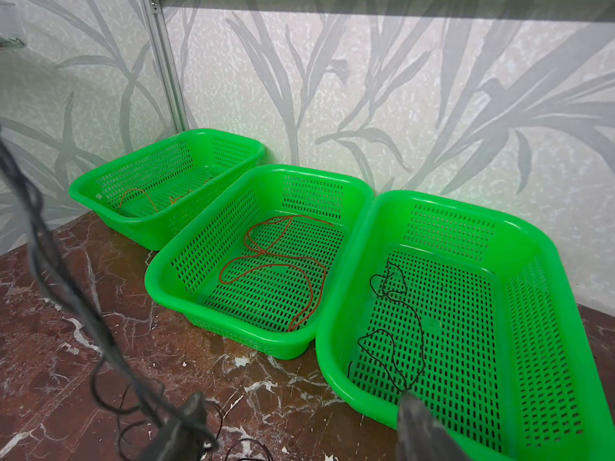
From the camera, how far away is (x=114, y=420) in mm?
345

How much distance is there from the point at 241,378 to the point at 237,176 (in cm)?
39.4

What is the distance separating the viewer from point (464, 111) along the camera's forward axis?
484mm

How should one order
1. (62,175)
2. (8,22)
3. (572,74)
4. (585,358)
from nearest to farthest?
(585,358) < (572,74) < (8,22) < (62,175)

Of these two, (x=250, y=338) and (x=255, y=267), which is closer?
(x=250, y=338)

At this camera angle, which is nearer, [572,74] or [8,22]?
[572,74]

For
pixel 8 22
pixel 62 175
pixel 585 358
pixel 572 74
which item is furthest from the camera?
pixel 62 175

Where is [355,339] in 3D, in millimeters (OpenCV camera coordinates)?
(66, 144, 412)

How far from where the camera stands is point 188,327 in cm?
44.4

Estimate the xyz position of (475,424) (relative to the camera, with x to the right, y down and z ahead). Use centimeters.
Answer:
(19.2, 20.8, 34.0)

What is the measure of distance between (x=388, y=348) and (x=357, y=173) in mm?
358

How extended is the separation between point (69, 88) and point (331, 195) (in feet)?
2.019

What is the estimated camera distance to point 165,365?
15.69 inches

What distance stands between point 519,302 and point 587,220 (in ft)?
0.536

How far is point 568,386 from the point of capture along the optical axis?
0.304 meters

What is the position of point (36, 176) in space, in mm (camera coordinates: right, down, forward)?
(-596, -110, 632)

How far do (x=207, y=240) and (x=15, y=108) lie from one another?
0.484m

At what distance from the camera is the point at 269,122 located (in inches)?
27.86

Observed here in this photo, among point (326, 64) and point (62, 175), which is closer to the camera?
point (326, 64)

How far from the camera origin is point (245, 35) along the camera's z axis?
631 mm

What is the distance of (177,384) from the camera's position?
1.240 feet

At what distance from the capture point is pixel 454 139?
20.14 inches

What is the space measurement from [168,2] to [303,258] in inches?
25.80
